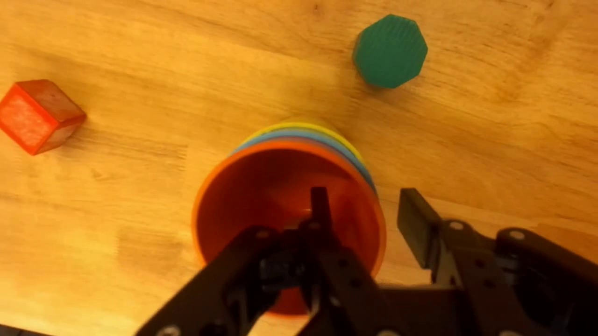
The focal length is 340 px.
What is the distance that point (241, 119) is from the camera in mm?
249

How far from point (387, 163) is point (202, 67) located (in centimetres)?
14.8

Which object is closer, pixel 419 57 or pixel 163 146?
pixel 419 57

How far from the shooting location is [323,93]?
238mm

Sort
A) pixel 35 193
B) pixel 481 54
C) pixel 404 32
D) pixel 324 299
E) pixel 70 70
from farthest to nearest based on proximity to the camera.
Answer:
pixel 35 193, pixel 70 70, pixel 481 54, pixel 404 32, pixel 324 299

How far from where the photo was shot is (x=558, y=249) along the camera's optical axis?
112 millimetres

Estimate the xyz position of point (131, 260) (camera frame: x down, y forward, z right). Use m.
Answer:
(0.079, 0.298, -0.147)

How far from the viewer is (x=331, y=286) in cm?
8.7

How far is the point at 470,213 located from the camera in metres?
0.260

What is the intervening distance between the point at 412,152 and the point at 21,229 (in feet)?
1.092

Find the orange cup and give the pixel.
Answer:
[276, 192]

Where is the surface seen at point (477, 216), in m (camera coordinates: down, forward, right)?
(0.036, 0.260, 0.135)

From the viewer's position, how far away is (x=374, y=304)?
7.8cm

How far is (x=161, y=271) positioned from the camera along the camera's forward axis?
300 mm

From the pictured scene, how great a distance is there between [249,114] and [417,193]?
13.7 cm

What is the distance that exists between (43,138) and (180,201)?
101 mm

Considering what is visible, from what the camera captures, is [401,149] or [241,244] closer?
[241,244]

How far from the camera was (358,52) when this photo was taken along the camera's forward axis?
0.194 meters
